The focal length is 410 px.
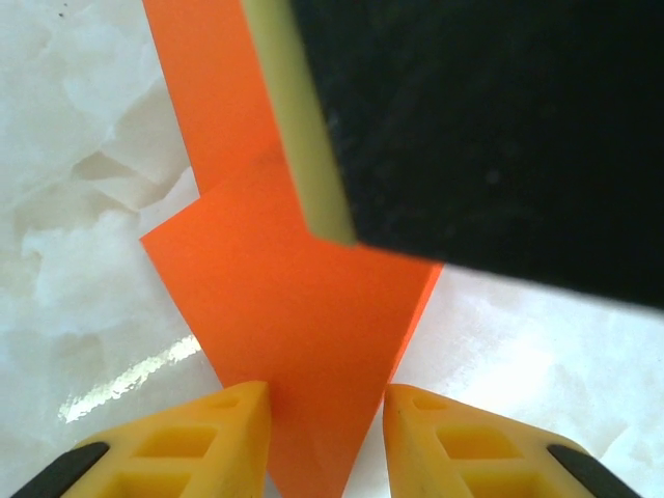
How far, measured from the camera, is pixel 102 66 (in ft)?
0.364

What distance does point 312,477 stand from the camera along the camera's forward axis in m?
0.108

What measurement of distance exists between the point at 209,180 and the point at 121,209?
2.5cm

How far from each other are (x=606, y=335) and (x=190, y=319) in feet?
0.403

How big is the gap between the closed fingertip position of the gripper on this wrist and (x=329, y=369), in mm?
9

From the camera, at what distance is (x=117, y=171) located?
0.360 ft

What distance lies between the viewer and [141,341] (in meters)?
0.107

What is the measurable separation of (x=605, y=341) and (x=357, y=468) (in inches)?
3.30

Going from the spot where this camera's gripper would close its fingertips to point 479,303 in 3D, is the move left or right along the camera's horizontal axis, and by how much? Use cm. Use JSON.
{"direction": "right", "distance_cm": 4.4}

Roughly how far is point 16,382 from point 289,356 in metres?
0.070

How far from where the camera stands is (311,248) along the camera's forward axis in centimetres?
9.6

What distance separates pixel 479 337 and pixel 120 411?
10.1cm

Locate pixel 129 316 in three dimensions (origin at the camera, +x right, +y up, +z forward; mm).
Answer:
(-52, -17, 107)

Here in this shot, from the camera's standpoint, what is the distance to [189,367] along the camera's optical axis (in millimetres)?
108

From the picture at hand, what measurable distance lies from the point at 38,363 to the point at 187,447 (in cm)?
5.9

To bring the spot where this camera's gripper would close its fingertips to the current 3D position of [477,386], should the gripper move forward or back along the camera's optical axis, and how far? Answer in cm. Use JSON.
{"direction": "forward", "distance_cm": 2.4}

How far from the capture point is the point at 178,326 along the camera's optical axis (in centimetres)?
10.9

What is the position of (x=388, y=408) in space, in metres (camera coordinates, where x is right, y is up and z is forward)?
(0.014, -0.033, 0.087)

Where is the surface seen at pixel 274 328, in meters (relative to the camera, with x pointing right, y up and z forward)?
(-0.013, -0.019, 0.101)

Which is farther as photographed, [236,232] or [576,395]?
[576,395]

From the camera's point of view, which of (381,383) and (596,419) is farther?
(596,419)

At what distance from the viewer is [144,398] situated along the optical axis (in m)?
0.106

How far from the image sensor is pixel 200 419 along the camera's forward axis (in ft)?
0.234

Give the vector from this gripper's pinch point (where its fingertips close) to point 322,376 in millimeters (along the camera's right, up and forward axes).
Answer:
(-2, 4, 7)
